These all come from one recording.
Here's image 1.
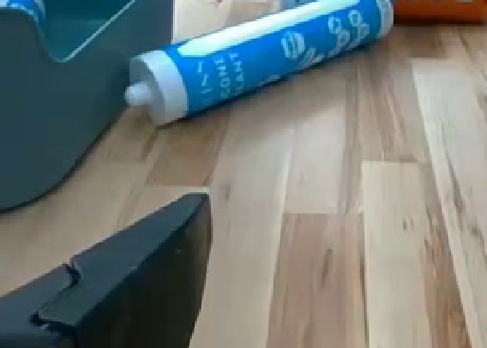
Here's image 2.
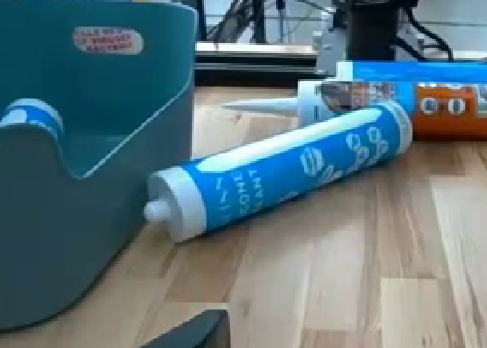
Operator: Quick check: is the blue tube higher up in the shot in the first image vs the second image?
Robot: yes
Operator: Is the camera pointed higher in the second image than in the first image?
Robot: yes
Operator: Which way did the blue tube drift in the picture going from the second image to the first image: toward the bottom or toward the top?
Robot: toward the top
